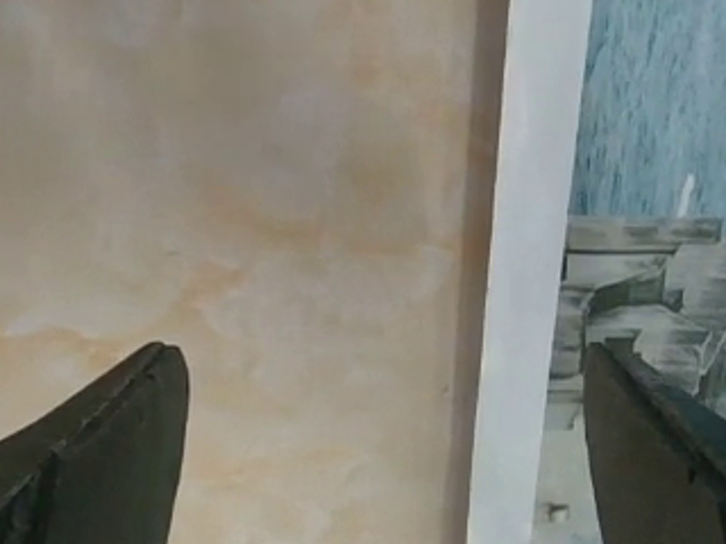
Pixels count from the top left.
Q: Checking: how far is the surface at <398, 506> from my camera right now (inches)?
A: Roughly 8.6 in from the viewpoint.
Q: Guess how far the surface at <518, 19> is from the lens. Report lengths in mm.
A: 167 mm, roughly.
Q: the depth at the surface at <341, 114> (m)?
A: Roughly 0.176 m from the viewpoint.
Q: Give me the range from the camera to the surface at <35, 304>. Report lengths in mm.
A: 196 mm.
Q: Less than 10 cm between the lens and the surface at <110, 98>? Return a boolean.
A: false
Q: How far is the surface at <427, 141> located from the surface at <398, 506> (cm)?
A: Estimated: 8.6 cm.
